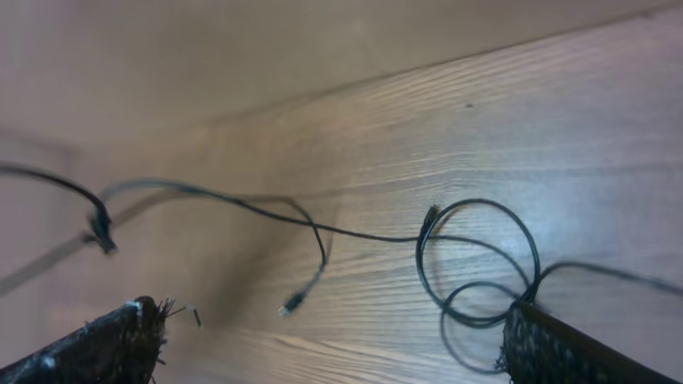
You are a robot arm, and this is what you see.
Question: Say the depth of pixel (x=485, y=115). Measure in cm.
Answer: 43.5

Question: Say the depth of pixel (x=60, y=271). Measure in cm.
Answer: 84.6

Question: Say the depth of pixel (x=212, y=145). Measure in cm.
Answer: 66.8

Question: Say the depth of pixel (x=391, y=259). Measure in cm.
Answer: 45.7

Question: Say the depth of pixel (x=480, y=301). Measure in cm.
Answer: 39.7

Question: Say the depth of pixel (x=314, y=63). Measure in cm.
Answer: 48.8

